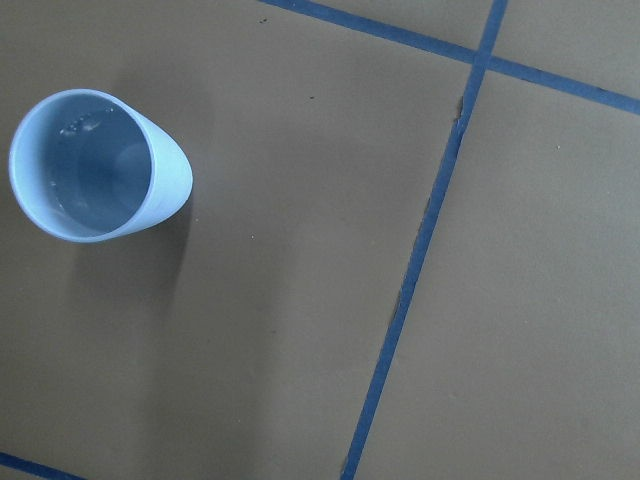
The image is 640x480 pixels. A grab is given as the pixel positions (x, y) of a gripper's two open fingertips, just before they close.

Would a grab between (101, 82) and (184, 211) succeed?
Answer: Yes

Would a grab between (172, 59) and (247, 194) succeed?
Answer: No

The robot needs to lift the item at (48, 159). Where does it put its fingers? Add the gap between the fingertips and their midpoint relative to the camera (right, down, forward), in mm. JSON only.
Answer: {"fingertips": [[146, 239], [161, 116]], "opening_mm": 90, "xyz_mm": [-122, -44, 336]}

